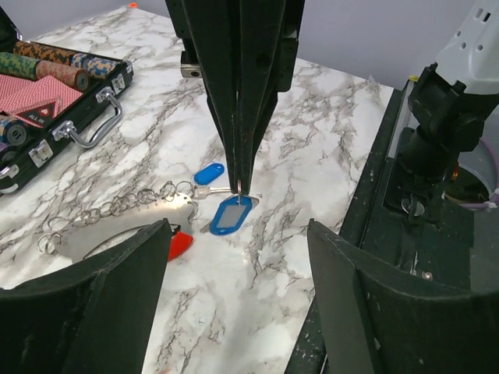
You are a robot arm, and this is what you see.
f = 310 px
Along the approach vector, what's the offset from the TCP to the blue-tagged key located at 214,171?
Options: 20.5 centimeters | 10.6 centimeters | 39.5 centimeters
20.5 centimeters
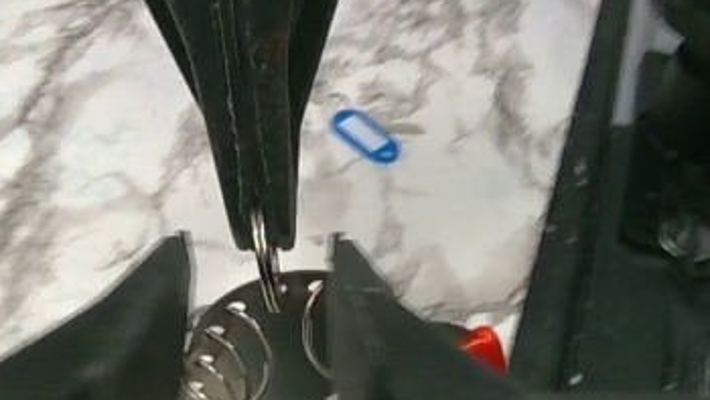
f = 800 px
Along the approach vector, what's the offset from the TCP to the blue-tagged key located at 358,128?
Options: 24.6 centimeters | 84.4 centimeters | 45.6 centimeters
24.6 centimeters
